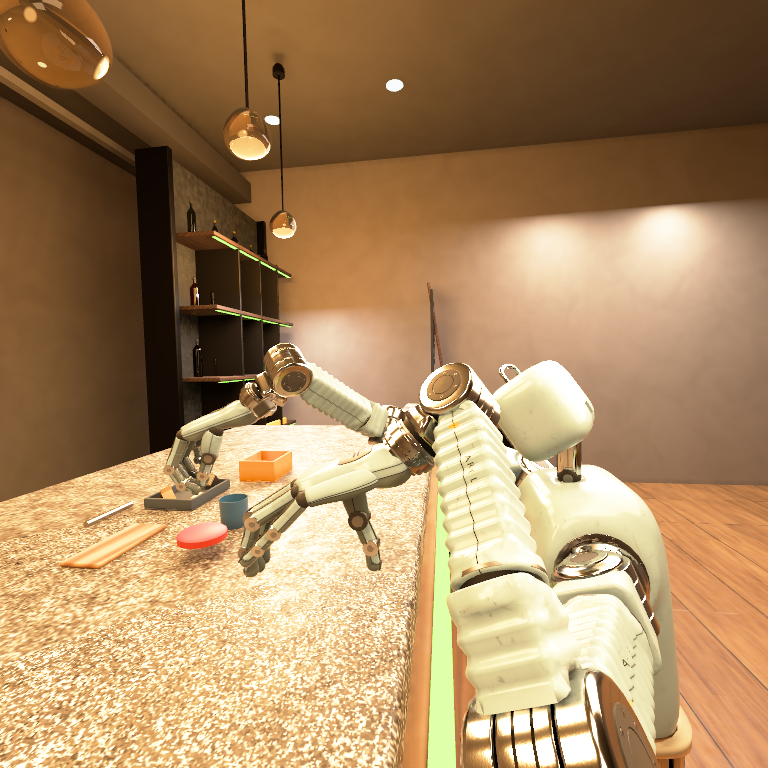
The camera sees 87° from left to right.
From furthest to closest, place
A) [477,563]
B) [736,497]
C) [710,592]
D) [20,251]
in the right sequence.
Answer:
[736,497] → [20,251] → [710,592] → [477,563]

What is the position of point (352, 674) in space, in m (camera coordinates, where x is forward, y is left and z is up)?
(0.562, 0.044, -0.407)

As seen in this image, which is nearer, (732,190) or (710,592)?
(710,592)

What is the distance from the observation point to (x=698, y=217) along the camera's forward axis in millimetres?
4506

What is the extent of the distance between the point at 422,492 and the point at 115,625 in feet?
2.890

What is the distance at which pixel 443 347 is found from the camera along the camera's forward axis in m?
4.998

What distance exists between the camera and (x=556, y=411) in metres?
0.577

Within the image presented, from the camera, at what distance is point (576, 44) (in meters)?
3.217

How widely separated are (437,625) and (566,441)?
55.3 centimetres

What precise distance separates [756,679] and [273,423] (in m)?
3.995

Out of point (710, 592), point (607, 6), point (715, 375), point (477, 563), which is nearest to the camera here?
point (477, 563)

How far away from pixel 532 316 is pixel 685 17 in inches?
106.09

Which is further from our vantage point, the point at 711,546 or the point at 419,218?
the point at 419,218

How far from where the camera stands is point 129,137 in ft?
14.441

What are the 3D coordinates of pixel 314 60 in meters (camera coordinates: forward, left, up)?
(3.334, 0.578, 2.689)

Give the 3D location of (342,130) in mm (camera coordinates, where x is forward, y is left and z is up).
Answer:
(4346, 450, 2747)

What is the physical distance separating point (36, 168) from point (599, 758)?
574.2 centimetres

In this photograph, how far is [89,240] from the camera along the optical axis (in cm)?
461.4

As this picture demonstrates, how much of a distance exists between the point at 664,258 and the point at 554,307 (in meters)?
1.297

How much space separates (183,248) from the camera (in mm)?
3545

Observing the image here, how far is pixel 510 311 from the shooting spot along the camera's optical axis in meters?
4.858

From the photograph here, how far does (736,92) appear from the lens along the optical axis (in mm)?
3841

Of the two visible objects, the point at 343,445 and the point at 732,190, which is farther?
the point at 732,190
